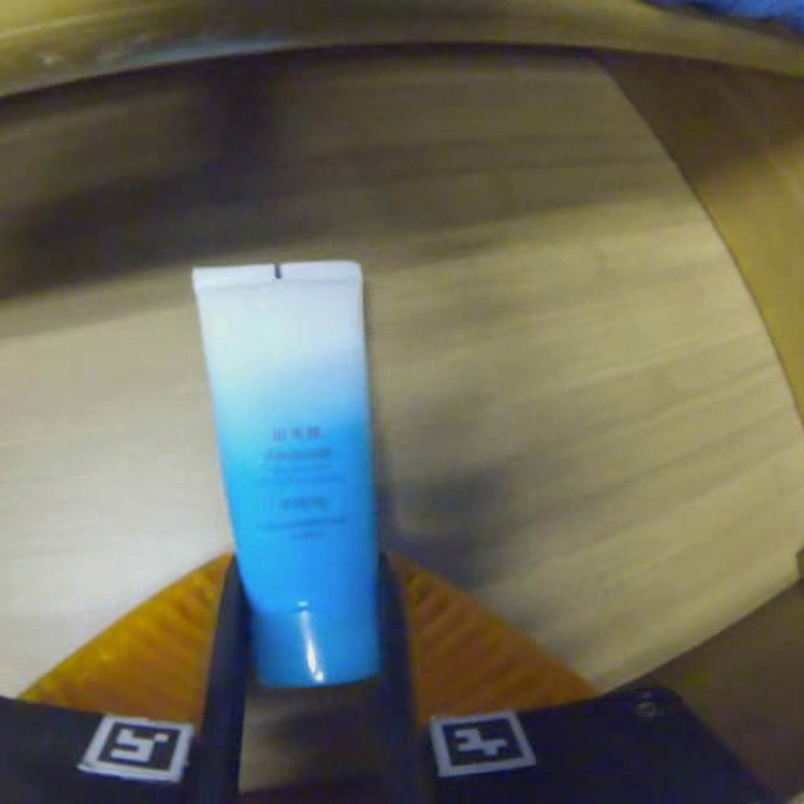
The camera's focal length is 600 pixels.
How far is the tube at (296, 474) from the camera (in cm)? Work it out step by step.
Actual size ≈ 3.3 cm
Edge pixels: (225, 478), (370, 470)
Size in pixels = √((370 - 225)² + (478 - 470)²) = 145 px
Distance from the camera = focal length × actual size / size in pixels = 600 × 3.3 / 145 = 13.7 cm
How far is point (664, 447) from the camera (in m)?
0.181
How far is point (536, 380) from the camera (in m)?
0.185
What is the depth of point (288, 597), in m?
0.125
